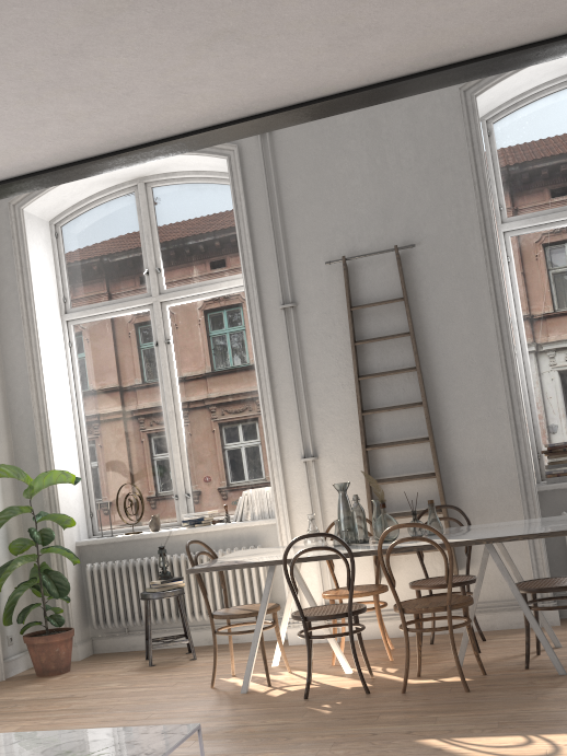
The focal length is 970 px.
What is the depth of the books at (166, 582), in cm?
736.4
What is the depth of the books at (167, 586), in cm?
736.2
